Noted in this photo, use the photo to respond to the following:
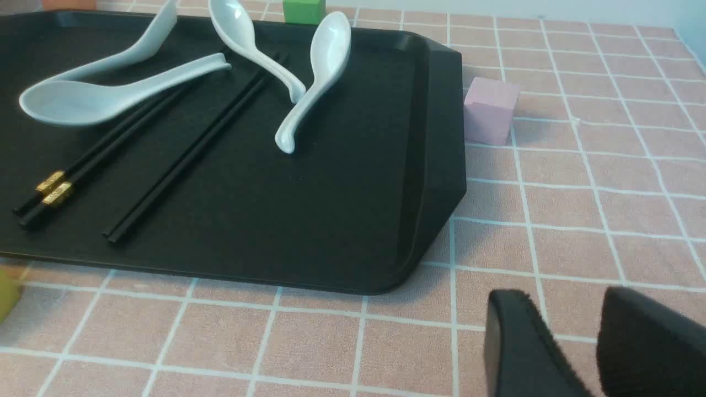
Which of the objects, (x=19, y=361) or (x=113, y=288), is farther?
(x=113, y=288)

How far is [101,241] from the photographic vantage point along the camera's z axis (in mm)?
305

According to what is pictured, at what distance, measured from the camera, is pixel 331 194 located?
0.339m

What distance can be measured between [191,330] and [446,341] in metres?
0.135

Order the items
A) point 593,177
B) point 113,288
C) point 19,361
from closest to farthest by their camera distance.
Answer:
point 19,361 → point 113,288 → point 593,177

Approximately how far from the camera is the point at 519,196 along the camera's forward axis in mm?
345

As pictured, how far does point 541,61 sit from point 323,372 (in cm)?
37.2

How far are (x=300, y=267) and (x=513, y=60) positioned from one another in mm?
314

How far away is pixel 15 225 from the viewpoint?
1.026 feet

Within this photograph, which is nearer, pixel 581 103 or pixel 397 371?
pixel 397 371

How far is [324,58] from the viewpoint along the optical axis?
0.437 meters

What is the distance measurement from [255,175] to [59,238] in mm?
126

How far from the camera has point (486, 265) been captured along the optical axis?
302 millimetres

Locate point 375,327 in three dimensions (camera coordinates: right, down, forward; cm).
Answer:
(1.2, 6.7, 27.0)

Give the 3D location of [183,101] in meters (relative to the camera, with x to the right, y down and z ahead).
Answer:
(-0.139, -0.084, 0.413)

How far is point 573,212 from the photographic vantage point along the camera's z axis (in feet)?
1.101

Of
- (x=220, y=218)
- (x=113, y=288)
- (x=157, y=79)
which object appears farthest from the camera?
(x=157, y=79)

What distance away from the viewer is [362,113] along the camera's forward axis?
406mm

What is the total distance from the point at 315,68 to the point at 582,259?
263 millimetres

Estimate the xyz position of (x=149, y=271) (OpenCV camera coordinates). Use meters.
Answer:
(-0.116, 0.039, 0.286)

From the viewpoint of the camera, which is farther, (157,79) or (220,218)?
(157,79)

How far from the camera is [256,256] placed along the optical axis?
0.300 meters

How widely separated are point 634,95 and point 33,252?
47.4 cm
